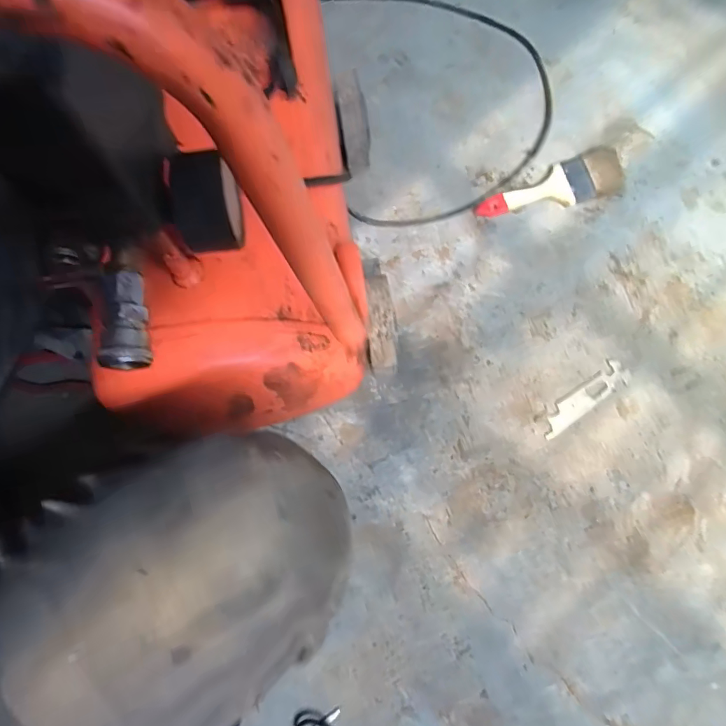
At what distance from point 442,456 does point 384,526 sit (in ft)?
0.360

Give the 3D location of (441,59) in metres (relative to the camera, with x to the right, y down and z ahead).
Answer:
(0.116, -0.451, 0.672)

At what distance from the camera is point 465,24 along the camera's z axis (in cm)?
68.5

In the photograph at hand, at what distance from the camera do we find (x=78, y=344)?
0.559 m

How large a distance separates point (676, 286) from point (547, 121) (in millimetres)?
290

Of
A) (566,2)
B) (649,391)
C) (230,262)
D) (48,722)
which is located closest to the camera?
(48,722)

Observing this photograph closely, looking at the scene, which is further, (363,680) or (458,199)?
(458,199)

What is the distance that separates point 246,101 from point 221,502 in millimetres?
150

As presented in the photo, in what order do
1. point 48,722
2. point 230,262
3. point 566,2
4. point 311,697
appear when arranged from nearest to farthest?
point 48,722 < point 230,262 < point 311,697 < point 566,2

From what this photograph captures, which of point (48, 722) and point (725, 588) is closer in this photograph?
point (48, 722)

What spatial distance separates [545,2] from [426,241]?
43.5 centimetres

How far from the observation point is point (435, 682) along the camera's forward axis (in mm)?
512

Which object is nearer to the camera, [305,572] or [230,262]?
[305,572]

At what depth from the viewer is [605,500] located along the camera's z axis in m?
0.548

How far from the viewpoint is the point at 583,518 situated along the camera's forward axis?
543 mm

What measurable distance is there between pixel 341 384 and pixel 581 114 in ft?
1.840

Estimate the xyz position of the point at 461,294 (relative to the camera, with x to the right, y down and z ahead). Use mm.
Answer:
(131, -91, 600)

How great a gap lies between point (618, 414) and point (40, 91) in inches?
24.41

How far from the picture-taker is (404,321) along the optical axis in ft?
1.952

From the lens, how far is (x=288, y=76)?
1.207ft

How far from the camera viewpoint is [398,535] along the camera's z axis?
1.774ft

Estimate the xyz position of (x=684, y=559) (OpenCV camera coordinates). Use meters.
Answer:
(0.380, 0.232, 0.534)

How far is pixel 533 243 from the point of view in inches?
24.15
